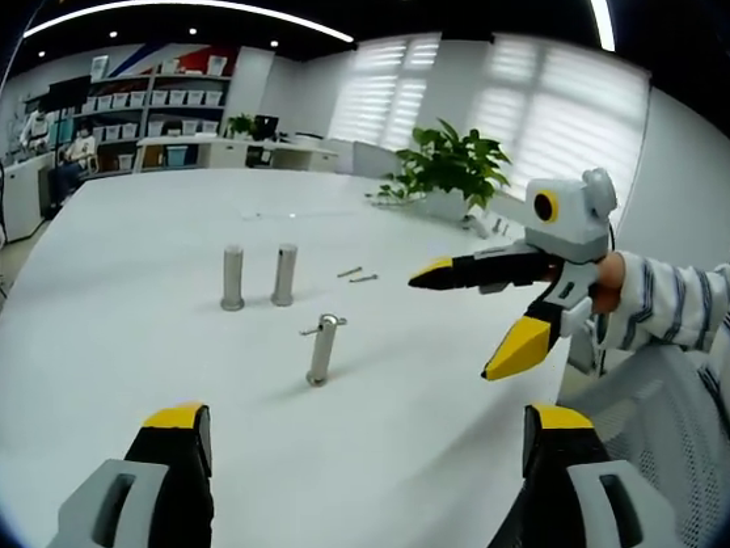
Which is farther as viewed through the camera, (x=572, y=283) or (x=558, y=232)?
(x=558, y=232)

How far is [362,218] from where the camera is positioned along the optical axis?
69.2 centimetres

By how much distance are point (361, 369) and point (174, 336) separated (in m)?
0.177

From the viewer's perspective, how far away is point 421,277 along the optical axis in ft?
0.864

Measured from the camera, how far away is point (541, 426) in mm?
75

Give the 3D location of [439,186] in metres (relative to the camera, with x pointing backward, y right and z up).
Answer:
(-0.867, 0.247, 0.290)

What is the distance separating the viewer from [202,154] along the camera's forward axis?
2701mm

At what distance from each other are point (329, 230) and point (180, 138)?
292.5 centimetres

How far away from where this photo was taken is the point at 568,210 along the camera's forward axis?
0.553ft

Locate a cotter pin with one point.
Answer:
[313, 328]

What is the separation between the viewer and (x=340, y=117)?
12.529ft

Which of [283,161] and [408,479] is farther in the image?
[283,161]

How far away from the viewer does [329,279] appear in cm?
37.3

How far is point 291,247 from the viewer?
0.910 feet

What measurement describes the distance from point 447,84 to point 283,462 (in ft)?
11.131

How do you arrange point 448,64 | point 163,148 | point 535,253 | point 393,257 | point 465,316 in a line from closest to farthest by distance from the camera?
point 535,253
point 465,316
point 393,257
point 448,64
point 163,148

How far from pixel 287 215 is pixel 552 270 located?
506 millimetres

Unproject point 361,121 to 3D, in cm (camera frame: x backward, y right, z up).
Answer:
(-351.3, -5.0, 216.2)
